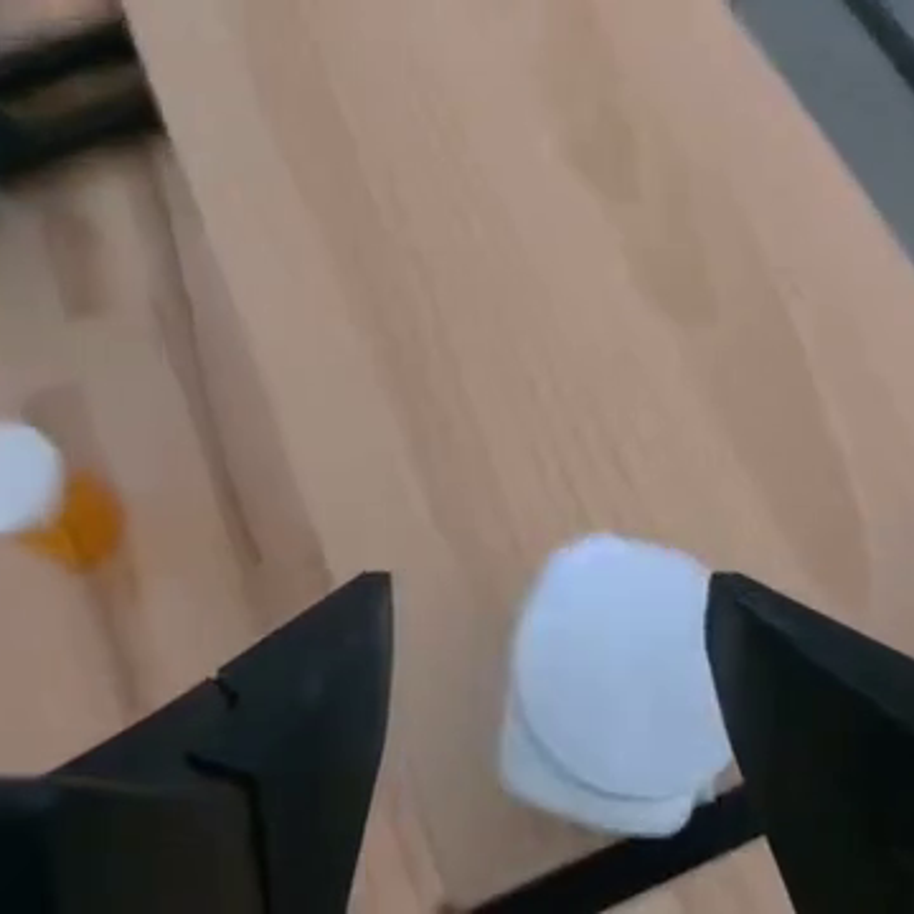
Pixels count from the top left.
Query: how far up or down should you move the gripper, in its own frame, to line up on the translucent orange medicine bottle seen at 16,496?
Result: 2.6in down
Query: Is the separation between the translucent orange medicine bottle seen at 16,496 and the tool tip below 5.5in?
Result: no
